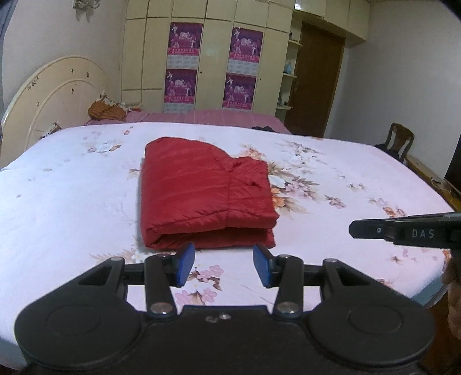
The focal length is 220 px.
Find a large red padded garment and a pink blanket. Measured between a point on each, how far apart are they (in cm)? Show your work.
Large red padded garment: pixel (205, 197), depth: about 32.9 cm
Pink blanket: pixel (207, 117), depth: about 193.3 cm
Gap across the image: about 74.7 cm
Depth gap = 193.3 - 32.9 = 160.4 cm
Straight-line distance = sqrt(gap across the image^2 + depth gap^2) = sqrt(74.7^2 + 160.4^2) = 176.9 cm
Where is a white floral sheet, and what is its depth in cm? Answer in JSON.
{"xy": [69, 197], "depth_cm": 37.9}
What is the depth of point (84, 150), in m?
0.576
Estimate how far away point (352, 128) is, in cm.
282.7
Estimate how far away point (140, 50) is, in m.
2.038
